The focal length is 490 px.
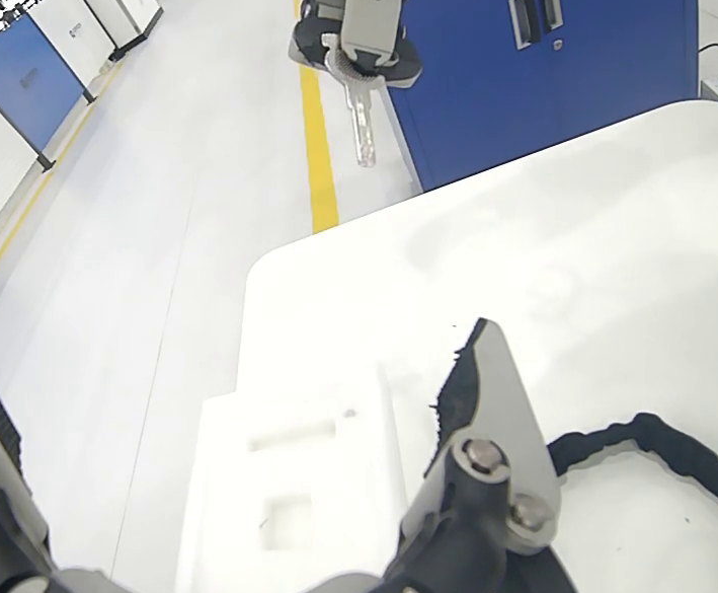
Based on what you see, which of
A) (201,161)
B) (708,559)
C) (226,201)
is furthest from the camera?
(201,161)

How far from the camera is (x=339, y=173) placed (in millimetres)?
1934

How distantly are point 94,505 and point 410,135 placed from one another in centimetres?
132.2

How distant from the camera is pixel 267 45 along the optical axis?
3361 mm

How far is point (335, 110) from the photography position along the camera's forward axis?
230.6cm

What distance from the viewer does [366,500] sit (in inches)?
16.11

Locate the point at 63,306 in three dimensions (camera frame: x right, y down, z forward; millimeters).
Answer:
(-1402, 50, 2081)

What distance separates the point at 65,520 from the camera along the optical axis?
1244mm

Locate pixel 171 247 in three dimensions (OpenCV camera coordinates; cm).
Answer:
(-81.9, -22.0, 205.7)

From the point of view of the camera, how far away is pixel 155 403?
4.755 ft

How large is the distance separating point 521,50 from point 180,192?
177.4 cm

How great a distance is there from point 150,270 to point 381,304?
66.51 inches

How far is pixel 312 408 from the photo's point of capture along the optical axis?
487 mm

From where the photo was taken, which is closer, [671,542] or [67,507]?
[671,542]

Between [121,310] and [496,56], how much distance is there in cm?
157.3

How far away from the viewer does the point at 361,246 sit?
678 mm

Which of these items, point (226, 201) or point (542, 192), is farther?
point (226, 201)

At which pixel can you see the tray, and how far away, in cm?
[225,482], 45.8 cm
